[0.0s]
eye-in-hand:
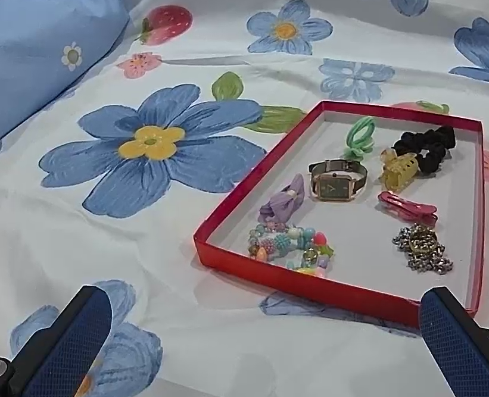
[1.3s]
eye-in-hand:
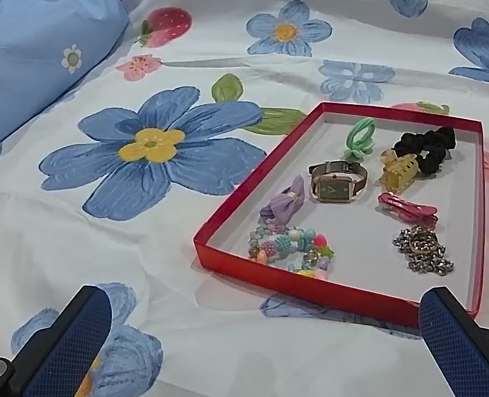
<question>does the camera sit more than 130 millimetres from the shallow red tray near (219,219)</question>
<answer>yes</answer>
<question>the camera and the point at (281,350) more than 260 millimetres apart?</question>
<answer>no</answer>
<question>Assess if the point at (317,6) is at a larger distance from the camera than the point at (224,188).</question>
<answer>yes</answer>
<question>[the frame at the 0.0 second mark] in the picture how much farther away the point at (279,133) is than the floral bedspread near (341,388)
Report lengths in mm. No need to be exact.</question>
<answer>Relative to the camera, the point at (279,133) is deeper than the floral bedspread near (341,388) by 277 millimetres.</answer>
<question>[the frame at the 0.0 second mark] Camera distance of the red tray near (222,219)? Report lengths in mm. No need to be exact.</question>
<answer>In camera coordinates, the red tray near (222,219) has a depth of 315 millimetres.</answer>
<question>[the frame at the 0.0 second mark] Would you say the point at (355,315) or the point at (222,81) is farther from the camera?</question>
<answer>Checking the point at (355,315) against the point at (222,81), the farther from the camera turns out to be the point at (222,81).</answer>
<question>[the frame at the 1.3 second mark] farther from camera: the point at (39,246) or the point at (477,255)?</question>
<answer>Of the pair the point at (39,246) and the point at (477,255), the one farther out is the point at (39,246).</answer>
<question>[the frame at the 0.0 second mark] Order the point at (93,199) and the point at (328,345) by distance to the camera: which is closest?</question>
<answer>Of the point at (93,199) and the point at (328,345), nearest the camera position is the point at (328,345).</answer>
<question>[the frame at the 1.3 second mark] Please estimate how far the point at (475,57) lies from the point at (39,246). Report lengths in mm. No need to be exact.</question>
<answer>Measured in 3D, the distance from the point at (475,57) to the point at (39,246) is 684 millimetres.</answer>
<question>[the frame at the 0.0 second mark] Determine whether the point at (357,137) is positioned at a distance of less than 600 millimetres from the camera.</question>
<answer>yes</answer>
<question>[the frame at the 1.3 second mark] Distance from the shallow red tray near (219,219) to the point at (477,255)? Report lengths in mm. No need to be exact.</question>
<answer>The real-world distance between the point at (477,255) and the shallow red tray near (219,219) is approximately 211 millimetres.</answer>
